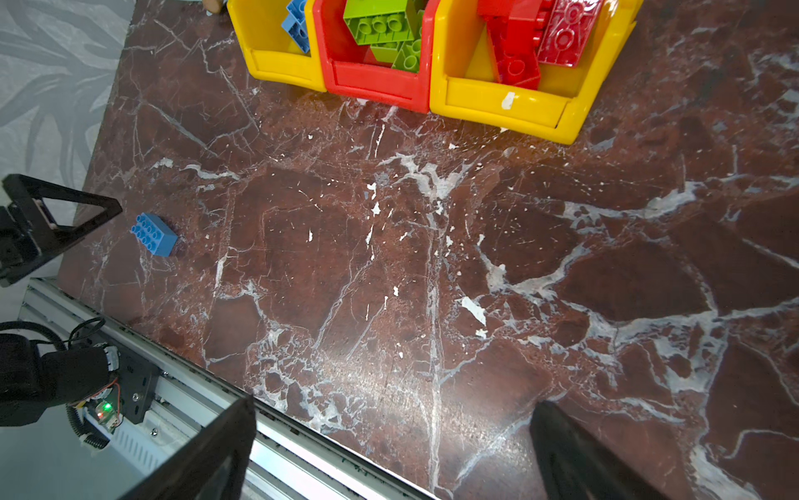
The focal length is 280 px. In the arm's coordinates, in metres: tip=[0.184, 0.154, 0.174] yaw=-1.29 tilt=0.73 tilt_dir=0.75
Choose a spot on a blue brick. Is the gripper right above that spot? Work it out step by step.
Blue brick: pixel (156, 236)
Where the gripper would land: (458, 345)
Gap right in the image ≈ -0.392 m
Gap up in the image ≈ 0.119 m
Image right, in the arm's axes = (cos(yaw), sin(yaw)) = (cos(-1.29), sin(-1.29)) = (0.277, -0.961)
Image up, in the arm's axes = (-sin(yaw), cos(yaw)) = (0.961, 0.277)
Move = gap right * image right + gap up * image up = -0.392 * (0.277, -0.961) + 0.119 * (0.961, 0.277) = (0.006, 0.410) m
Target = tip + move = (0.184, 0.154) + (0.006, 0.410) = (0.190, 0.564) m
Distance to move = sqrt(0.006^2 + 0.410^2) = 0.410 m
Lined up (within 0.02 m)? 0.410 >= 0.02, so no
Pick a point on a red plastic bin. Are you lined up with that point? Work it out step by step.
Red plastic bin: pixel (373, 82)
Where the gripper would land: (458, 345)
Gap right in the image ≈ -0.064 m
Gap up in the image ≈ 0.230 m
Image right, in the arm's axes = (cos(yaw), sin(yaw)) = (cos(-1.29), sin(-1.29)) = (0.277, -0.961)
Image up, in the arm's axes = (-sin(yaw), cos(yaw)) = (0.961, 0.277)
Move = gap right * image right + gap up * image up = -0.064 * (0.277, -0.961) + 0.230 * (0.961, 0.277) = (0.203, 0.125) m
Target = tip + move = (0.184, 0.154) + (0.203, 0.125) = (0.387, 0.279) m
Distance to move = sqrt(0.203^2 + 0.125^2) = 0.238 m
Lined up (within 0.02 m)? 0.238 >= 0.02, so no
